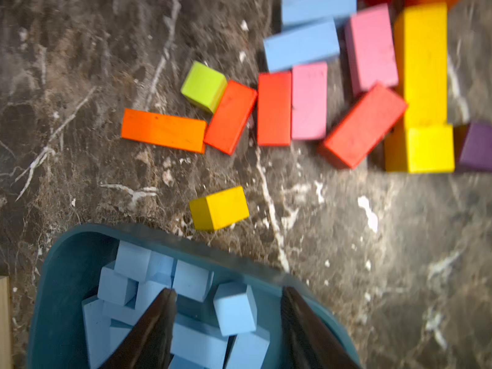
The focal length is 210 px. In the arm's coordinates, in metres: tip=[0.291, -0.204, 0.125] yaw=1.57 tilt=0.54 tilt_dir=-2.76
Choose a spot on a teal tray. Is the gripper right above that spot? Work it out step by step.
Teal tray: at (85, 249)
Going straight down, the gripper lands at: (249, 236)
Offset right in the picture ≈ -0.151 m
Offset up in the picture ≈ -0.008 m
Picture right, in the arm's axes = (cos(yaw), sin(yaw)) = (cos(1.57), sin(1.57)) = (0.001, 1.000)
Picture up, in the arm's axes = (-sin(yaw), cos(yaw)) = (-1.000, 0.001)
Move = offset right · picture right + offset up · picture up = -0.151 · (0.001, 1.000) + (-0.008) · (-1.000, 0.001) = (0.008, -0.151) m
Goal = tip + move = (0.291, -0.204) + (0.008, -0.151) = (0.299, -0.355) m
Distance to move = √(0.008² + (-0.151)²) = 0.151 m
Lined up (within 0.02 m)? 0.151 ≥ 0.02, so no
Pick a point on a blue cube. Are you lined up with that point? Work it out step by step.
Blue cube: at (193, 278)
Going straight down, the gripper lands at: (249, 236)
Offset right in the picture ≈ -0.045 m
Offset up in the picture ≈ -0.028 m
Picture right, in the arm's axes = (cos(yaw), sin(yaw)) = (cos(1.57), sin(1.57)) = (0.001, 1.000)
Picture up, in the arm's axes = (-sin(yaw), cos(yaw)) = (-1.000, 0.001)
Move = offset right · picture right + offset up · picture up = -0.045 · (0.001, 1.000) + (-0.028) · (-1.000, 0.001) = (0.028, -0.045) m
Goal = tip + move = (0.291, -0.204) + (0.028, -0.045) = (0.319, -0.249) m
Distance to move = √(0.028² + (-0.045)²) = 0.053 m
Lined up (within 0.02 m)? 0.053 ≥ 0.02, so no
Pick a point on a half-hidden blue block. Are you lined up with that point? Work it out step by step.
Half-hidden blue block: at (306, 45)
Going straight down, the gripper lands at: (249, 236)
Offset right in the picture ≈ 0.054 m
Offset up in the picture ≈ 0.161 m
Picture right, in the arm's axes = (cos(yaw), sin(yaw)) = (cos(1.57), sin(1.57)) = (0.001, 1.000)
Picture up, in the arm's axes = (-sin(yaw), cos(yaw)) = (-1.000, 0.001)
Move = offset right · picture right + offset up · picture up = 0.054 · (0.001, 1.000) + 0.161 · (-1.000, 0.001) = (-0.161, 0.054) m
Goal = tip + move = (0.291, -0.204) + (-0.161, 0.054) = (0.130, -0.150) m
Distance to move = √((-0.161)² + 0.054²) = 0.170 m
Lined up (within 0.02 m)? 0.170 ≥ 0.02, so no
